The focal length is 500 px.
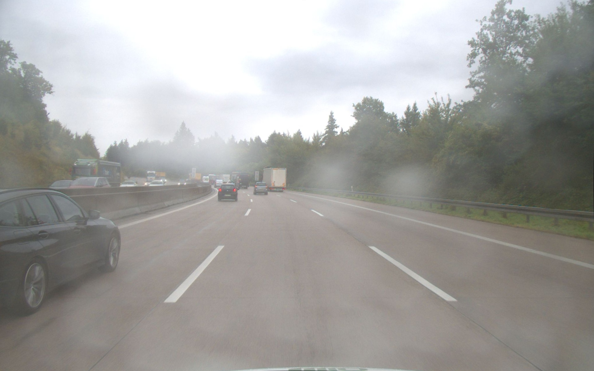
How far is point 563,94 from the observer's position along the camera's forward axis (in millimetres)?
22242

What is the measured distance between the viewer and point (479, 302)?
260 inches

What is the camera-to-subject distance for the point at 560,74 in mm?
24050

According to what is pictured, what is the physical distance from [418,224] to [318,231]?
16.5ft

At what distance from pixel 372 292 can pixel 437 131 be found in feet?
153

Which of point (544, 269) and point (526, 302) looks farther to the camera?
point (544, 269)

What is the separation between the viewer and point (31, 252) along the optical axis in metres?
5.66

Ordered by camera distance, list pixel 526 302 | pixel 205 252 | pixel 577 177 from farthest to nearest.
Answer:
pixel 577 177
pixel 205 252
pixel 526 302

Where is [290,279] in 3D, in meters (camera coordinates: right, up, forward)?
(-0.18, -1.49, 8.02)

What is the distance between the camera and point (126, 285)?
24.8ft

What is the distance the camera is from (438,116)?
51.5 m

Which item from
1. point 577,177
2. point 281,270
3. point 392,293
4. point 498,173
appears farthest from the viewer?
point 498,173

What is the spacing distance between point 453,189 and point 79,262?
108ft

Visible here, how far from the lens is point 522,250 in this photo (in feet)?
38.3

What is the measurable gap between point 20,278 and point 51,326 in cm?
68

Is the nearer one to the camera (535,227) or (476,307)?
(476,307)

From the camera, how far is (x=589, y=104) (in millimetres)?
20919

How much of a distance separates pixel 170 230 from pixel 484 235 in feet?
32.8

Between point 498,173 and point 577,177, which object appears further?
point 498,173

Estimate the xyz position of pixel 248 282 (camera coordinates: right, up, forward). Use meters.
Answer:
(-0.86, -1.51, 7.95)

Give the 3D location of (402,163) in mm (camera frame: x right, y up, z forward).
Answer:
(12762, 2308, 63033)

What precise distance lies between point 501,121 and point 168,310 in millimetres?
27041

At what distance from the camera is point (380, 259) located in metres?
10.2
